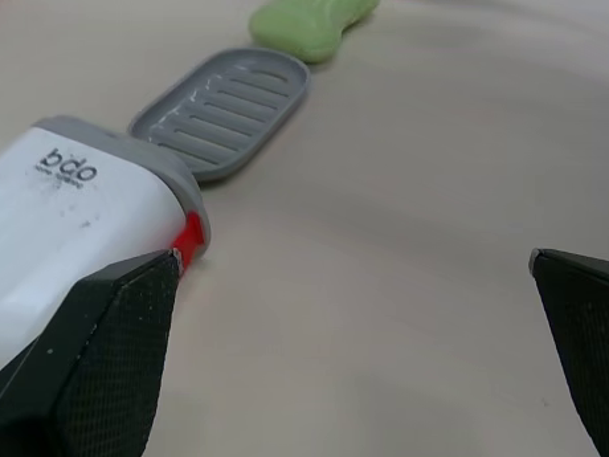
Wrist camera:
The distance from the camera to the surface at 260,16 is 280 mm.
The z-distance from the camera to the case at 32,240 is 142 mm.
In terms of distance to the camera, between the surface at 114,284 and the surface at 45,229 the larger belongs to the surface at 45,229.
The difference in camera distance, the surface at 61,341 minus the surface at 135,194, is -90 mm.
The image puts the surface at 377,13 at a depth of 322 mm.
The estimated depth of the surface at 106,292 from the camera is 74 mm.
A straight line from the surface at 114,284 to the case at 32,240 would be 80 mm long.
